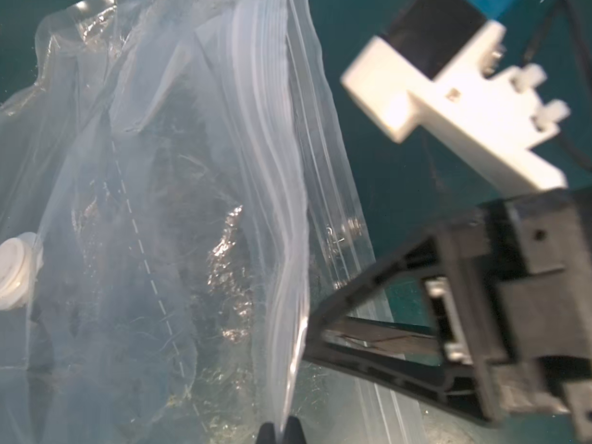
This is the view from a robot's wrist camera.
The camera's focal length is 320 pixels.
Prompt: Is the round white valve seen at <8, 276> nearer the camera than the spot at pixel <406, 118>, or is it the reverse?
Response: The spot at pixel <406, 118>

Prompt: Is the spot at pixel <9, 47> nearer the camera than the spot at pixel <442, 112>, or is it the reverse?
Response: The spot at pixel <442, 112>

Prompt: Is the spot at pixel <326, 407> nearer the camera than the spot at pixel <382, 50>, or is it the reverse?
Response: The spot at pixel <382, 50>

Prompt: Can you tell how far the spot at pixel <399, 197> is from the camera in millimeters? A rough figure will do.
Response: 253 mm

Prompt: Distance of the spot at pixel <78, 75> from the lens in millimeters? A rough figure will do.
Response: 261 mm

